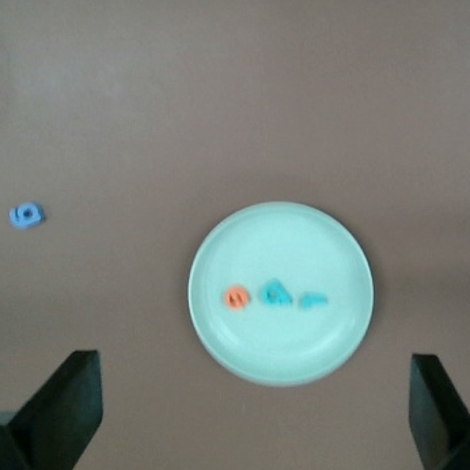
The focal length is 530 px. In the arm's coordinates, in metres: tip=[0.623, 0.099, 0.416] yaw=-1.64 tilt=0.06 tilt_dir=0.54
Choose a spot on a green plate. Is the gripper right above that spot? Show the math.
Green plate: at (281, 348)
Where the gripper would land: (294, 205)
Error right in the image ≈ -0.018 m
Error up in the image ≈ -0.163 m
Image right, in the arm's axes = (cos(yaw), sin(yaw)) = (cos(-1.64), sin(-1.64)) = (-0.069, -0.998)
Image up, in the arm's axes = (-sin(yaw), cos(yaw)) = (0.998, -0.069)
Move = error right · image right + error up · image up = -0.018 · (-0.069, -0.998) + (-0.163) · (0.998, -0.069) = (-0.161, 0.029) m
Target = tip + move = (0.623, 0.099) + (-0.161, 0.029) = (0.462, 0.128) m
Distance to move = √((-0.161)² + 0.029²) = 0.164 m
Lined up (within 0.02 m)? 0.164 ≥ 0.02, so no
